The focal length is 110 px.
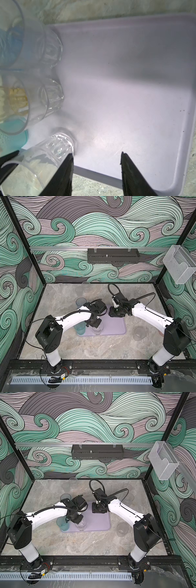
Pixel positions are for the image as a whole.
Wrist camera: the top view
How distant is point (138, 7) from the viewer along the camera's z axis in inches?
6.73

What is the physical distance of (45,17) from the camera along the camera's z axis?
218 mm

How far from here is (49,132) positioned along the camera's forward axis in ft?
0.803

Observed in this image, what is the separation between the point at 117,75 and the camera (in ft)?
0.620

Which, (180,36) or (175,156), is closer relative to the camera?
(180,36)

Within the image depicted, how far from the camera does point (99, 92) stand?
201mm

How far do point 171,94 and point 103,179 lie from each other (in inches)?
7.45

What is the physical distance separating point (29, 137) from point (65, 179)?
244 mm

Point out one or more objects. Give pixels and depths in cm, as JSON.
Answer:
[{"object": "lavender tray", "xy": [139, 84], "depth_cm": 18.1}]

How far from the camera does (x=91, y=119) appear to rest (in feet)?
0.695

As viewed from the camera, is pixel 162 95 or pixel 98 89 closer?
pixel 162 95

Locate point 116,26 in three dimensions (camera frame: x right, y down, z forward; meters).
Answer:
(0.031, -0.110, 0.179)

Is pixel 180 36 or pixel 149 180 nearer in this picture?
pixel 180 36

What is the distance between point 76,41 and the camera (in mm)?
202

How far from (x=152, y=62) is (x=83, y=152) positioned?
0.202m

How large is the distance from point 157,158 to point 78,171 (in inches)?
6.02

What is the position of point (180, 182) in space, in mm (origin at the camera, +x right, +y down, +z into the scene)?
(128, 124, 176)

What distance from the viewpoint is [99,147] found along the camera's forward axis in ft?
0.705
